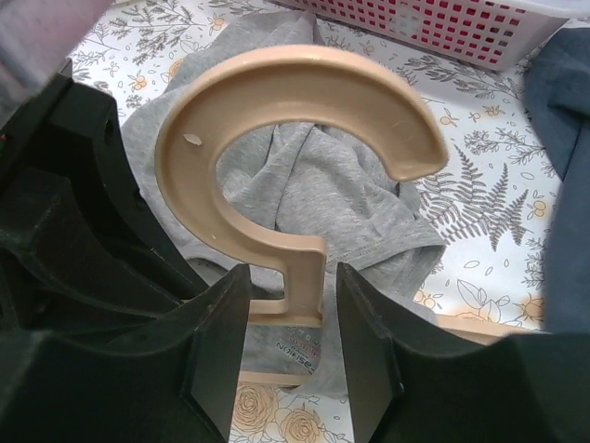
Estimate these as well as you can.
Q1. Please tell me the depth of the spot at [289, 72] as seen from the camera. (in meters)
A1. Depth: 0.076 m.

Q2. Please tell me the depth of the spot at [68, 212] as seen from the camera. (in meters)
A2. Depth: 0.095 m.

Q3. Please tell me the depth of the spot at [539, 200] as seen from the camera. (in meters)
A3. Depth: 0.295 m.

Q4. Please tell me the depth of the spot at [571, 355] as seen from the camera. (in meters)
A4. Depth: 0.032 m.

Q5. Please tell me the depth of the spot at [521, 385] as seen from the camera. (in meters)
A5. Depth: 0.033 m.

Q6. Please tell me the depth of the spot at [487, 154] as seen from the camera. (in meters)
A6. Depth: 0.314 m.

